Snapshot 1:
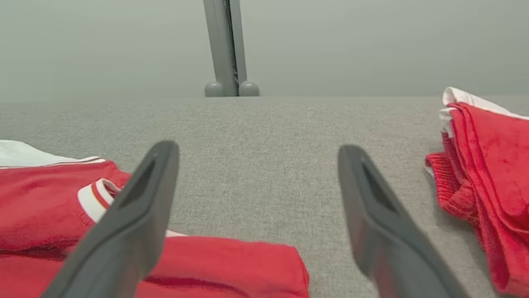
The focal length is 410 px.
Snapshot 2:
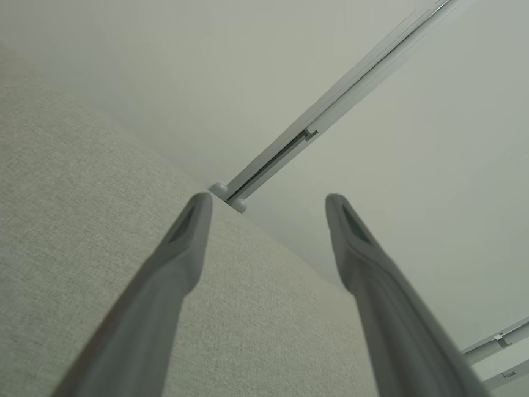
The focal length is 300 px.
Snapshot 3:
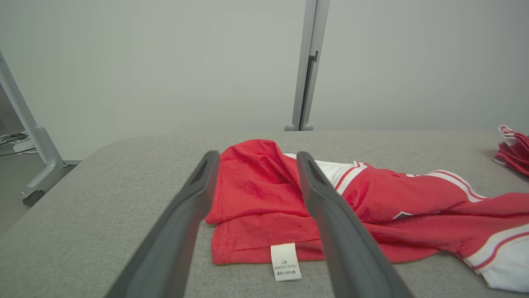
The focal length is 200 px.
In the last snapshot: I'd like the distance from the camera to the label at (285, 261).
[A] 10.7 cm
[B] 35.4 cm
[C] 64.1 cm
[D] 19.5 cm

D

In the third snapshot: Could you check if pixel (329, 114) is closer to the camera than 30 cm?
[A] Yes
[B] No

B

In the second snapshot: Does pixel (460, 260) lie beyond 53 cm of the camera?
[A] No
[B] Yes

B

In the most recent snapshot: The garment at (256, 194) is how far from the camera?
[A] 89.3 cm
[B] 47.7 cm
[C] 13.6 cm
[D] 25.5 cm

D

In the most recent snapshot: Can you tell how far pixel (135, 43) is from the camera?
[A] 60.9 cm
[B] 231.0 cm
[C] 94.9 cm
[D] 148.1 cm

A

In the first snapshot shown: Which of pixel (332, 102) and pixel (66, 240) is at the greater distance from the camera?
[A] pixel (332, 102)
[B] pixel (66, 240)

A

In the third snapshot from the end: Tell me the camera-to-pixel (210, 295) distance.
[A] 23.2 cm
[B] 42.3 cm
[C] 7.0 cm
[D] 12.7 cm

A

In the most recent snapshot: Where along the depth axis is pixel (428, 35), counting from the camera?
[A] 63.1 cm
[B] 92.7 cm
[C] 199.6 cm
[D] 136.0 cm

A

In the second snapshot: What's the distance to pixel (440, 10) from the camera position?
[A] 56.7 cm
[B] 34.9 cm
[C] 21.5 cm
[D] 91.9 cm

A

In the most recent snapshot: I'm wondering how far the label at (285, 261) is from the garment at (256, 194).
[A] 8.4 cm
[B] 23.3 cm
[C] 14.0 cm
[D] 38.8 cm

A

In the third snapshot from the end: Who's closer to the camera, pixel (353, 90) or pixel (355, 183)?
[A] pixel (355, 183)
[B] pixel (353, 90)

A

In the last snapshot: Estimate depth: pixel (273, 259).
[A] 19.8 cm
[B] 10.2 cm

A

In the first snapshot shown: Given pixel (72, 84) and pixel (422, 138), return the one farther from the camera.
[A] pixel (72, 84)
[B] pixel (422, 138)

A

